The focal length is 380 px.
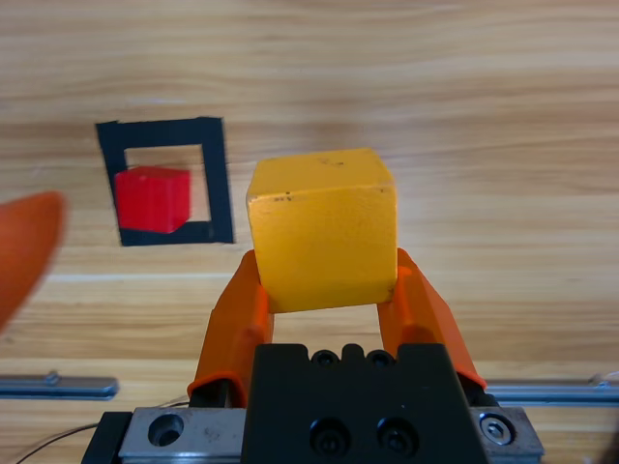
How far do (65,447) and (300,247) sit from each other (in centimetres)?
46.3

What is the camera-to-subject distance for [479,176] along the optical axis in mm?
290

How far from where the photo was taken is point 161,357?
14.46 inches

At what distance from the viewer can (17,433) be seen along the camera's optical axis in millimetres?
414

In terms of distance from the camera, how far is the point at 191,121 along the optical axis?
28.9 centimetres

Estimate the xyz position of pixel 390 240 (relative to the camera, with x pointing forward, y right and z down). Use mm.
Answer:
(116, 25, 0)

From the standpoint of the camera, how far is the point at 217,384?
9.0 cm

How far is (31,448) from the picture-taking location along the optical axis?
42.1 centimetres

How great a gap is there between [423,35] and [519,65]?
0.071 metres

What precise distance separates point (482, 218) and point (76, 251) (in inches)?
13.66

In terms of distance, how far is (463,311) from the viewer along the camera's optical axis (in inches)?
13.01

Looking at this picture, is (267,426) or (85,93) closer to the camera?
(267,426)

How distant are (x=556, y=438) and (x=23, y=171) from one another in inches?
21.58

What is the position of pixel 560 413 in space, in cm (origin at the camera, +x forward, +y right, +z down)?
(36.2, 24.3, 16.7)

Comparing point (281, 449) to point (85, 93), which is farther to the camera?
point (85, 93)

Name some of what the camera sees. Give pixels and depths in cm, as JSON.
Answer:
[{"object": "red cube", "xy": [152, 197], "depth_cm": 26.5}, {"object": "tape square", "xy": [216, 183], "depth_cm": 30.5}]

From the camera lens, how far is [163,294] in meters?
0.343

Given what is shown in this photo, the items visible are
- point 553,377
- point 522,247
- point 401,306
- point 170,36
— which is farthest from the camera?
point 553,377
